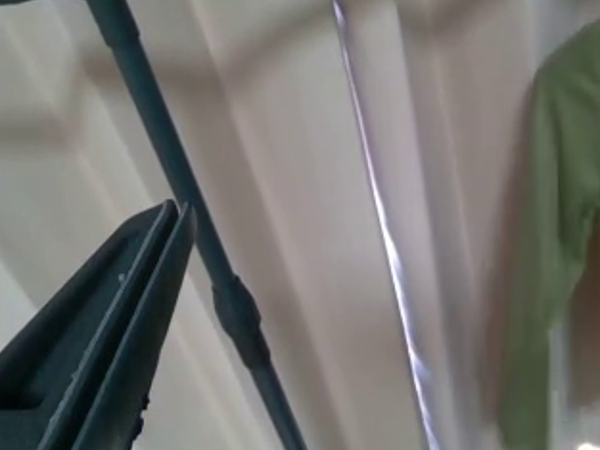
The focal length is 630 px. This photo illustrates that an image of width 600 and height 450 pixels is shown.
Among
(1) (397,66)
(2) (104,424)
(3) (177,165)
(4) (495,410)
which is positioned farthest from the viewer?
(4) (495,410)

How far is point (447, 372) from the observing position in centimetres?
88.1

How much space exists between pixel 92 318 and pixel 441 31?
0.620 meters

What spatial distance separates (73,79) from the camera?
2.049 ft

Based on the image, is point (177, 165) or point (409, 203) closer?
point (177, 165)

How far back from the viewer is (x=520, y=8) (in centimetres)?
61.1

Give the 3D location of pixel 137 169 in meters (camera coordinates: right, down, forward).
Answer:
(-0.159, -0.055, 0.656)

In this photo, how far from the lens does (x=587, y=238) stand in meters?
0.696

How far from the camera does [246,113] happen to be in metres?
0.691

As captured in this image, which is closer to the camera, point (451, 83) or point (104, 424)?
point (104, 424)

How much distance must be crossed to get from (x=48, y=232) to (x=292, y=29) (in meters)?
0.342

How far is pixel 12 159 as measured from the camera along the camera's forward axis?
660mm

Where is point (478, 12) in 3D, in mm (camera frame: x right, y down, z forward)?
(183, -218, 636)

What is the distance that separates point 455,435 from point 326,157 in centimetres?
54.6

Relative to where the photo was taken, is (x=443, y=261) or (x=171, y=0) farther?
(x=443, y=261)

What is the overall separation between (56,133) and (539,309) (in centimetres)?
60.7

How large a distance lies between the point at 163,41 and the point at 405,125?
0.243 m

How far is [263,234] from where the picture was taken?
79.5 cm

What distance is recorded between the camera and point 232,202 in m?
0.752

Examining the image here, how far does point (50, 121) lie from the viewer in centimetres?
65.9

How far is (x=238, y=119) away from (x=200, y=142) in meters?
0.048

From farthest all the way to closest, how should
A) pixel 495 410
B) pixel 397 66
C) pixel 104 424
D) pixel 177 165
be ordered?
1. pixel 495 410
2. pixel 397 66
3. pixel 177 165
4. pixel 104 424

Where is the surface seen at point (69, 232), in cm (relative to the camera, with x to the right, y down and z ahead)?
(-24.7, 0.9, 72.3)
